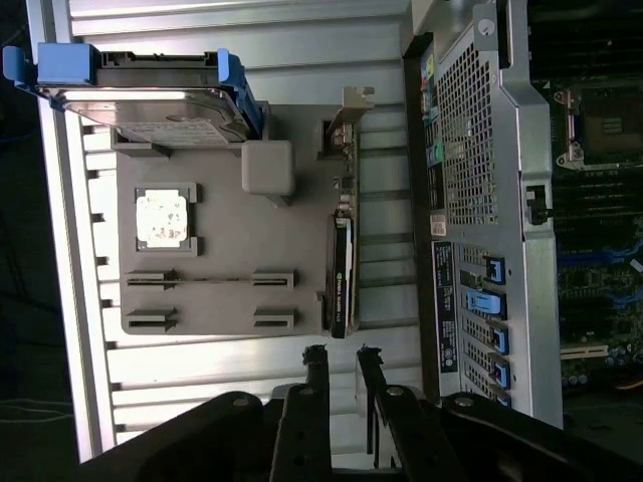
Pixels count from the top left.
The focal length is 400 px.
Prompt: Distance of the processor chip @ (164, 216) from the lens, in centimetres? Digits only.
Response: 34.1

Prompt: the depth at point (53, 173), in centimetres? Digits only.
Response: 35.9

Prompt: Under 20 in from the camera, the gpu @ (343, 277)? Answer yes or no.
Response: yes

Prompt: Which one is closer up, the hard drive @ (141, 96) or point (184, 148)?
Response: hard drive @ (141, 96)

